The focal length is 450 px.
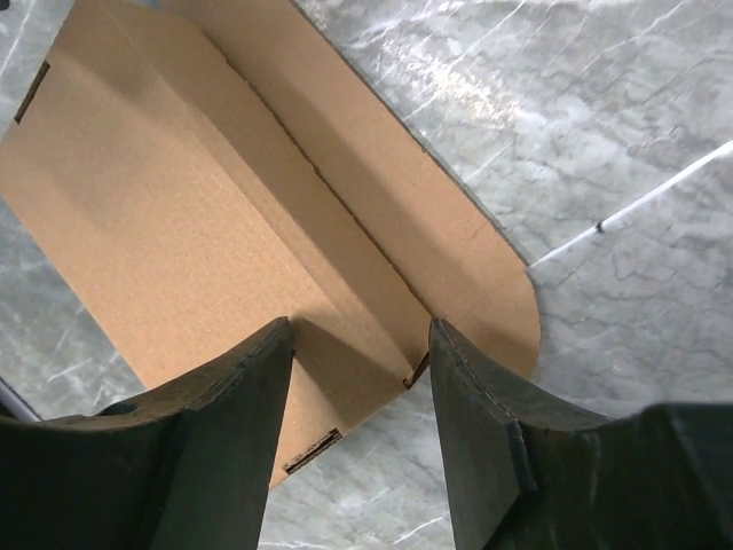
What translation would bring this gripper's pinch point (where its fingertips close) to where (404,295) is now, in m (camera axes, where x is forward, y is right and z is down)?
(0.025, 0.017, -0.010)

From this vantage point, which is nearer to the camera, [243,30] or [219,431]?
[219,431]

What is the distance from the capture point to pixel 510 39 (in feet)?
0.52

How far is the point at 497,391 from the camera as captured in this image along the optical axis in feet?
0.28

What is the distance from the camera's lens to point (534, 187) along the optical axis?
16.5cm

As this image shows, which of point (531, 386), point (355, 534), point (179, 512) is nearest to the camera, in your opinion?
point (179, 512)

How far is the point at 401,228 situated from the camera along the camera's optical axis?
0.605 feet

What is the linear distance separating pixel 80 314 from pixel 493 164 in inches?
9.94

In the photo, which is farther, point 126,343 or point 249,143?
point 126,343

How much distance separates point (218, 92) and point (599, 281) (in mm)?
159

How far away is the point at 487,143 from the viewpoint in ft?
0.55

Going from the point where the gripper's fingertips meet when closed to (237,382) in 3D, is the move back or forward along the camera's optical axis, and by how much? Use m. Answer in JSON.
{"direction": "back", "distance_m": 0.058}

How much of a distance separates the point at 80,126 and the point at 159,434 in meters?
0.16

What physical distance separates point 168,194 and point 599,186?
0.499ft

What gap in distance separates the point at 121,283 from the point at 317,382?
0.296ft

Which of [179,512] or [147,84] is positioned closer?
[179,512]

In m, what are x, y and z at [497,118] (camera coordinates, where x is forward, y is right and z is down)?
(0.166, 0.045, -0.057)

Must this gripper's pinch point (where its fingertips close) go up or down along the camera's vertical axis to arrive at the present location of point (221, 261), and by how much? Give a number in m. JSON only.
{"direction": "up", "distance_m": 0.022}

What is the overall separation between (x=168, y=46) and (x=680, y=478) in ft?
0.64

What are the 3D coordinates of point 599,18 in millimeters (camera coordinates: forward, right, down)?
(149, 75, -85)

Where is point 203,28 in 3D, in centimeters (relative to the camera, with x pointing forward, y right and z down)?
(20.0, -7.7, -11.0)

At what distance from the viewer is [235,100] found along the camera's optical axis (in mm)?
177

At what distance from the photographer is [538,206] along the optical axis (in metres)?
0.17

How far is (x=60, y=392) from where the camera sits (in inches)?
11.44

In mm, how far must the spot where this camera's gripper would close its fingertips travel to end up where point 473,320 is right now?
54

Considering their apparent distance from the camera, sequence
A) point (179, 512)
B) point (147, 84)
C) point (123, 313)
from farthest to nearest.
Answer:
1. point (123, 313)
2. point (147, 84)
3. point (179, 512)

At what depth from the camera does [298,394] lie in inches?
6.06
